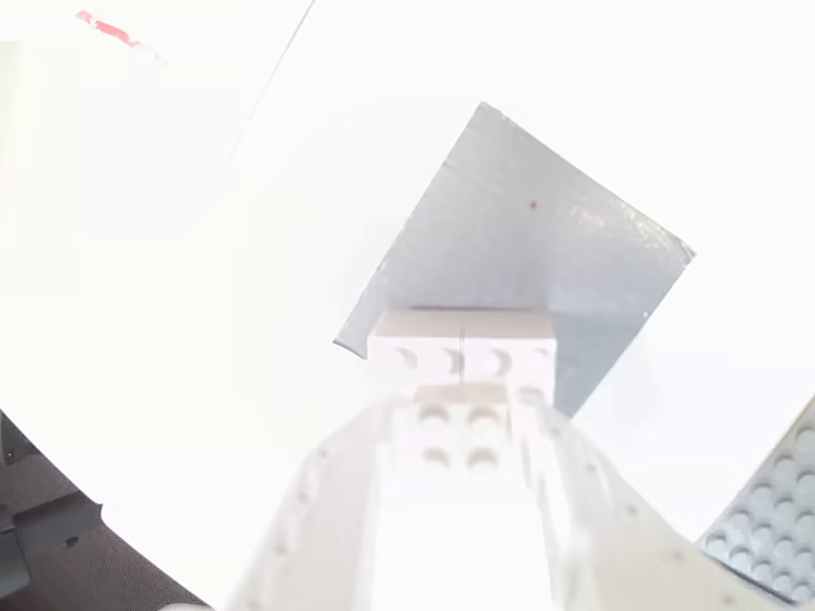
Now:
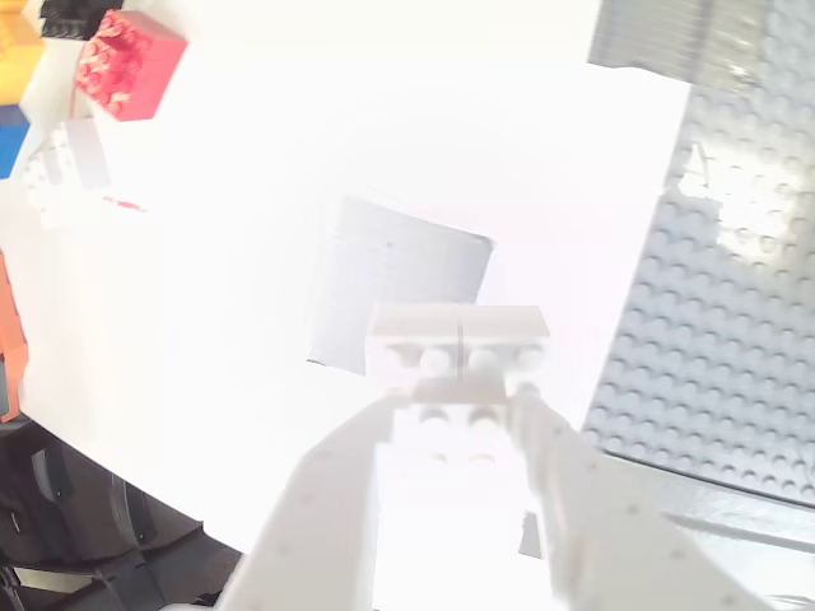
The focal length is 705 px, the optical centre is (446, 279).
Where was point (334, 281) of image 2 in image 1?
[413, 236]
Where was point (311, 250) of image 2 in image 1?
[388, 174]
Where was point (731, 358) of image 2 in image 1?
out of view
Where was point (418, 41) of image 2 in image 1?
out of view
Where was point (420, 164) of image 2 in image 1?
[624, 98]
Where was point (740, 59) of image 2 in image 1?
out of view
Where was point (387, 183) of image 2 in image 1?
[560, 108]
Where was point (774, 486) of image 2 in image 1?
out of view
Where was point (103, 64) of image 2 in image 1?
out of view
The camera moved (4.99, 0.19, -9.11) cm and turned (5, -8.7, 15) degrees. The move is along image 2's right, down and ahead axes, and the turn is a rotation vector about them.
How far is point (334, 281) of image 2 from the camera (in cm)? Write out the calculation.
In image 1: (413, 236)
Lens distortion: small
With the camera's turn undone = (413, 236) rotated by (-5, 8.7, -15) degrees = (517, 293)
Shift in x = 517 − 334 = 183 px
Pixels from centre = 517 − 446 = 71 px
Depth = (focal length × move right − pixels from centre × move ahead) / shift = (705 × 4.99 − 71 × (-9.11)) / 183 = (3517.95 − (-646.81)) / 183 = 4164.76 / 183 = 22.8 cm
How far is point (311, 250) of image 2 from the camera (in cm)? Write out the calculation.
In image 1: (388, 174)
Lens distortion: small
With the camera's turn undone = (388, 174) rotated by (-5, 8.7, -15) degrees = (477, 240)
Shift in x = 477 − 311 = 166 px
Pixels from centre = 477 − 446 = 31 px
Depth = (focal length × move right − pixels from centre × move ahead) / shift = (705 × 4.99 − 31 × (-9.11)) / 166 = (3517.95 − (-282.41)) / 166 = 3800.36 / 166 = 22.9 cm
